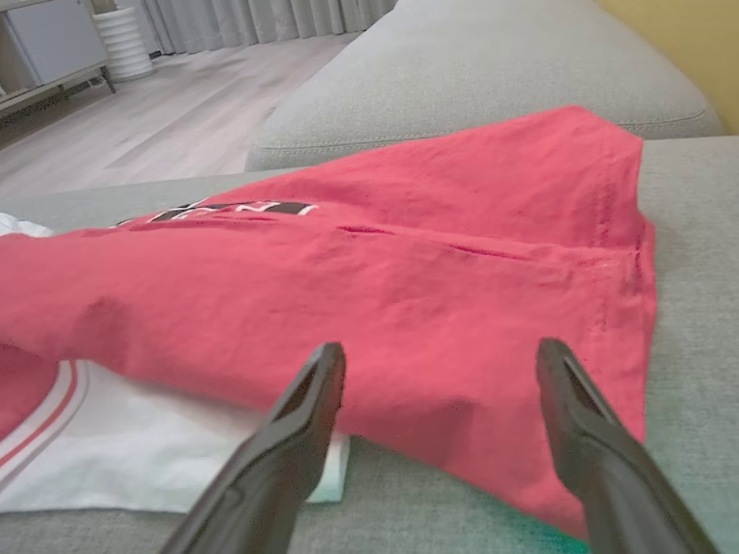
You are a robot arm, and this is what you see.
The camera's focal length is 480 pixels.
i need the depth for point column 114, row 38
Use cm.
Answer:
The estimated depth of point column 114, row 38 from the camera is 295.9 cm.
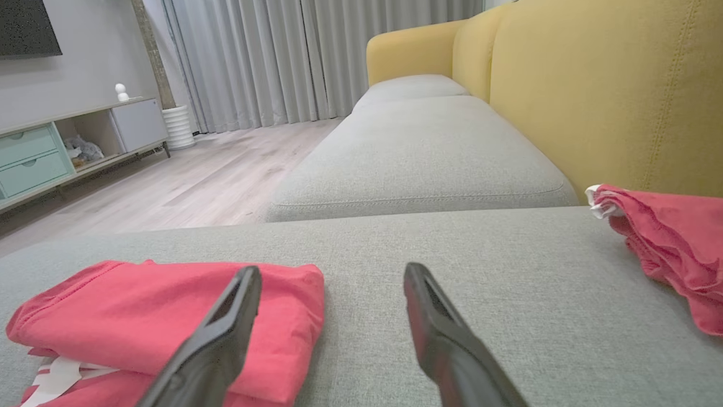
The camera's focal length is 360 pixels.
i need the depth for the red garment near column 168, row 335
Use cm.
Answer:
The estimated depth of the red garment near column 168, row 335 from the camera is 19.7 cm.
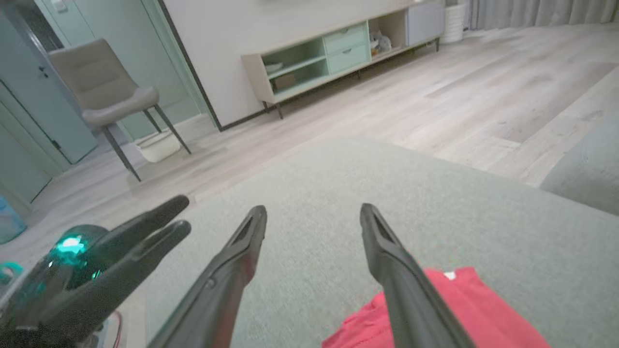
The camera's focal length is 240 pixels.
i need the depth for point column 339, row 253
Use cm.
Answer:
The estimated depth of point column 339, row 253 from the camera is 26.6 cm.
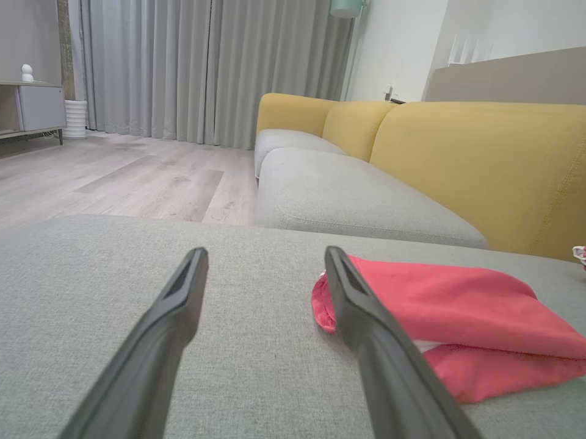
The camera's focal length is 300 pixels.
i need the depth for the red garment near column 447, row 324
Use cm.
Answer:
The estimated depth of the red garment near column 447, row 324 from the camera is 23.8 cm.
